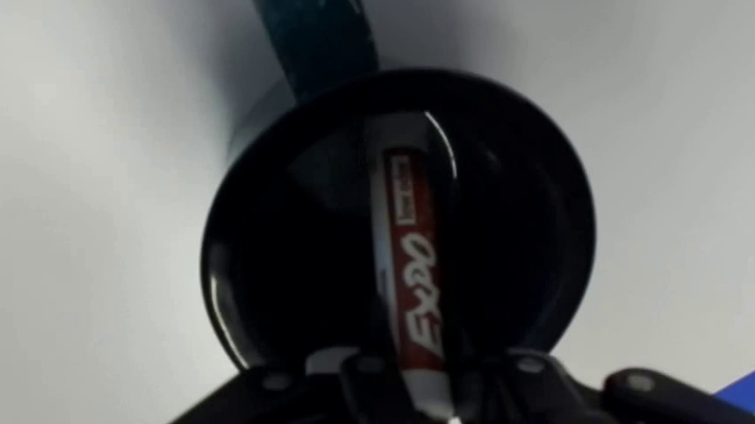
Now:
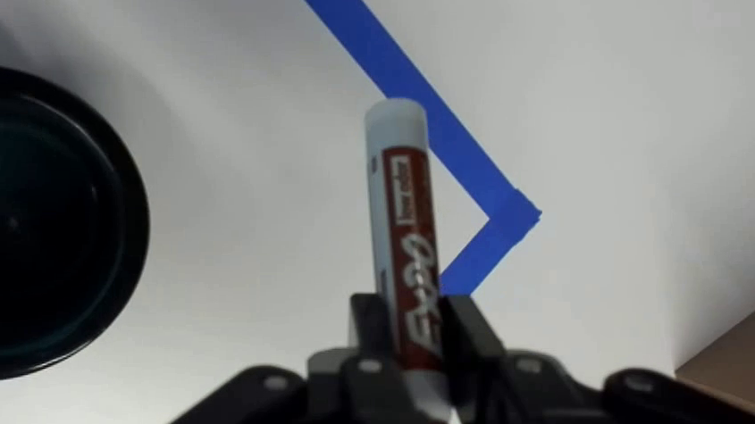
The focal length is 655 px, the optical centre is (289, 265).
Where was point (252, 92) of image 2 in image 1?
[668, 91]
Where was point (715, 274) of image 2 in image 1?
out of view
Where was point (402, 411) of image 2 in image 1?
on the gripper
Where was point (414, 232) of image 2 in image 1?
moved
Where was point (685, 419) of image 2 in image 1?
on the gripper
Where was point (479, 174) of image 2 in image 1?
out of view
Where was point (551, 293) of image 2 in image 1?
out of view
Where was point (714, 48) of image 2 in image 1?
out of view
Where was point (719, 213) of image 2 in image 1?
out of view
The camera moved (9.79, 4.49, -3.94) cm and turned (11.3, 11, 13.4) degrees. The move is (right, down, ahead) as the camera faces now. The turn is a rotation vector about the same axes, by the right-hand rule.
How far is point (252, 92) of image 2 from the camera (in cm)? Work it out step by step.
In image 1: (668, 91)
Lens distortion: small
With the camera's turn undone = (668, 91) rotated by (-11.3, -11, -13.4) degrees = (475, 172)
Shift in x = 475 - 252 = 223 px
Pixels from centre = 475 - 289 = 186 px
Depth = (focal length * move right - pixels from centre * move ahead) / shift = (655 * 9.79 - 186 * (-3.94)) / 223 = (6412.45 - (-732.84)) / 223 = 7145.29 / 223 = 32.0 cm
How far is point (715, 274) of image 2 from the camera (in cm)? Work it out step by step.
In image 1: out of view, so can't triangulate
Estimated depth ≈ 44.0 cm
